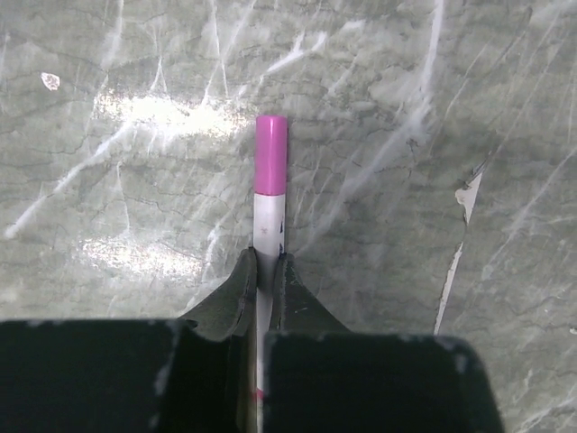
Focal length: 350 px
Question: what depth is pixel (x=416, y=276) at
Answer in centimeters. Just the number.
Answer: 15.9

Question: Between pixel (x=416, y=276) and pixel (x=187, y=298), what's the distance in centimeters? Just the number.
Answer: 10.3

Question: Give me the range from the camera to pixel (x=187, y=298). Answer in centimeters. Just the number.
Answer: 15.5

Question: Depth reading at pixel (x=166, y=272) in centimeters? Just the number.
Answer: 15.2

Question: Tell me how far into the scene pixel (x=234, y=204) sits, measured from the camera. Answer in centimeters. Just the number.
Answer: 14.8

